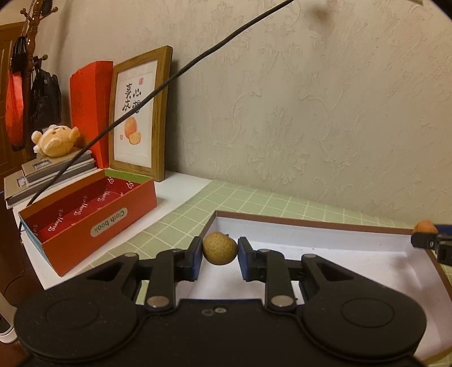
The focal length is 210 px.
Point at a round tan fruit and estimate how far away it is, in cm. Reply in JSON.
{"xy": [220, 248], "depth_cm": 13.3}
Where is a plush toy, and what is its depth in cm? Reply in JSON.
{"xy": [55, 141], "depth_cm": 52.5}
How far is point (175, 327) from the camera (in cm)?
4.9
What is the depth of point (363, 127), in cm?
32.7
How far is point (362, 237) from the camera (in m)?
0.254
